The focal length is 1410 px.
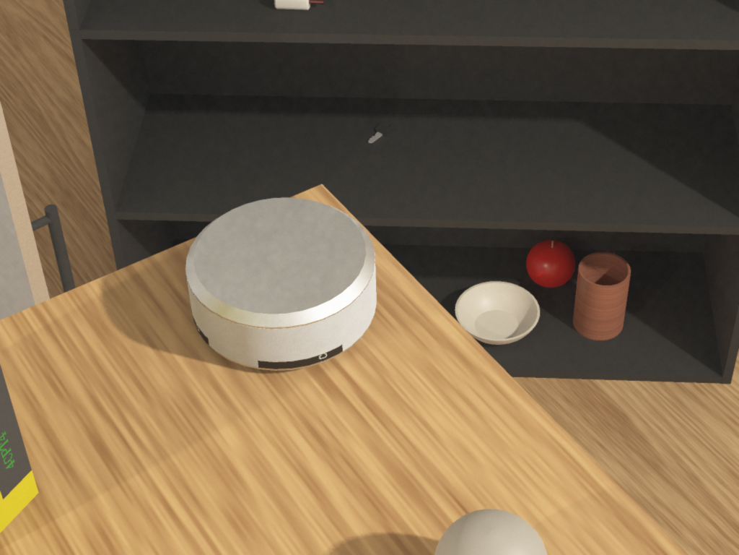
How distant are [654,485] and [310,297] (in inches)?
45.16

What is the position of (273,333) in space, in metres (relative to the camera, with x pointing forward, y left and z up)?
(0.602, 0.041, -0.024)

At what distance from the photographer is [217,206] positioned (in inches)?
65.02

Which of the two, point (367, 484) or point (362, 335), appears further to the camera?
point (362, 335)

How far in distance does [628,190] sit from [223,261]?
109.9 centimetres

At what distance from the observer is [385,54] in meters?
1.753

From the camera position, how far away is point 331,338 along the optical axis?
0.614 m

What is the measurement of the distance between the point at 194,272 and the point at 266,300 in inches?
1.49

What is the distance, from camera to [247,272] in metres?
0.619

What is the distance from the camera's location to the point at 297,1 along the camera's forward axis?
1.482m

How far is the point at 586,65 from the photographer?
5.725 ft

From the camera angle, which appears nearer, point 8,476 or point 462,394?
point 8,476

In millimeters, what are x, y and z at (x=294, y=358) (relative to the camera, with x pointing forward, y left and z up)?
(613, 33, -35)

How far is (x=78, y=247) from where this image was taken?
2.000m

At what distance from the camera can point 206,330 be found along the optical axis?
0.623 meters

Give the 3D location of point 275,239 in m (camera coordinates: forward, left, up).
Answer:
(0.634, 0.043, 0.017)

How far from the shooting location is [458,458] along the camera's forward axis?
1.919 feet

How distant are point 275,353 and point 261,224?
0.066 metres

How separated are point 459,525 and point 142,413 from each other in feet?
0.538
